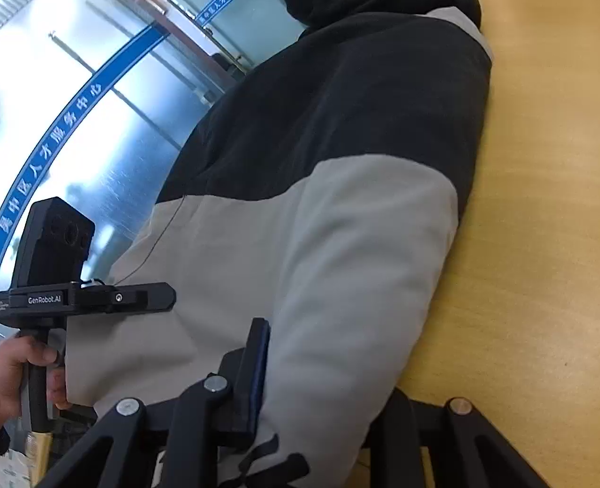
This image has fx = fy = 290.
foreground pick, the spot at column 204, row 441 vs the spot at column 231, row 13: the spot at column 204, row 441
the spot at column 110, row 246 distance from the spot at column 230, row 25: 1701 mm
the spot at column 110, row 246 vs the spot at column 277, row 446 closest: the spot at column 277, row 446
